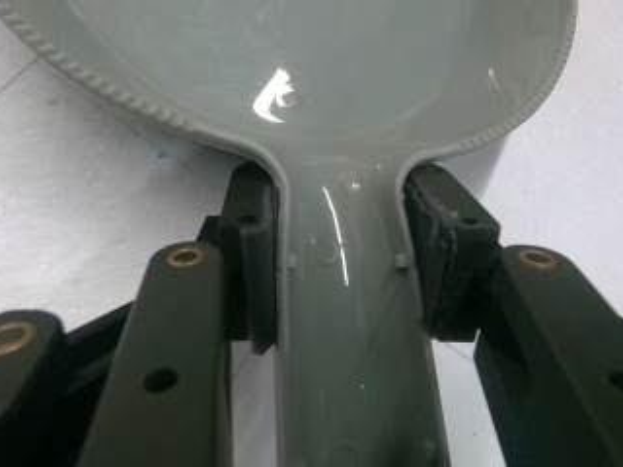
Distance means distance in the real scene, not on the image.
How far is the point at (302,395) to the point at (329,374)?
0.006 m
Would you say the point at (166,148) sits under 0.05 m away from the camera?
[A] Yes
[B] No
B
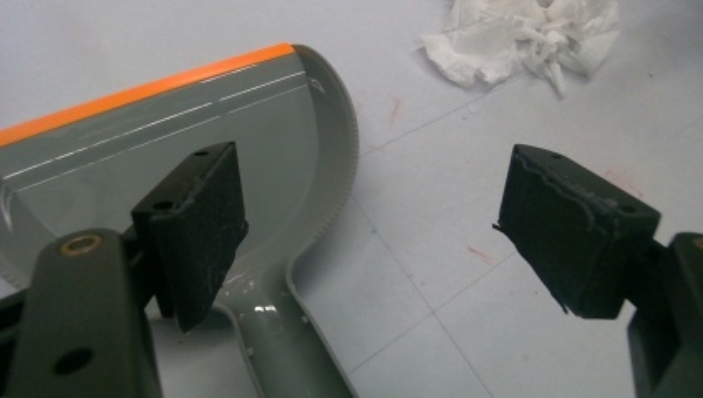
How far is the point at (179,365) to the point at (226,29)?
[A] 0.206 m
[B] 0.408 m
[C] 0.104 m
A
Would you say the point at (412,153) sits under 0.1 m away from the camera?
[A] Yes
[B] No
B
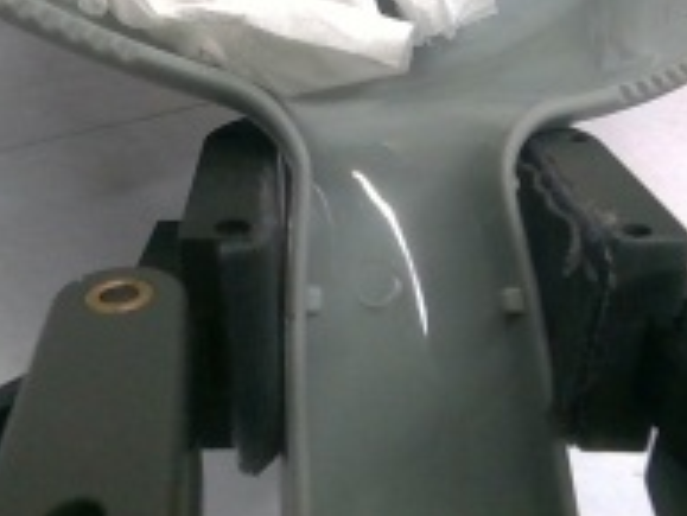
How far is the point at (460,62) to the point at (151,300)?
[A] 0.117 m
[B] 0.032 m
[C] 0.062 m
[D] 0.222 m
C
Would you say the point at (535,176) sits under 0.2 m away from the camera?
[A] Yes
[B] No
A
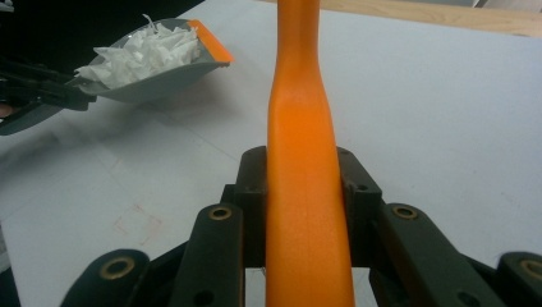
How far is the point at (412,51) to the point at (224,72)?
[A] 0.238 m
[B] 0.162 m
[C] 0.514 m
[D] 0.350 m
A
Would you say the point at (366,244) sits under 0.03 m away from the camera?
[A] Yes
[B] No
B
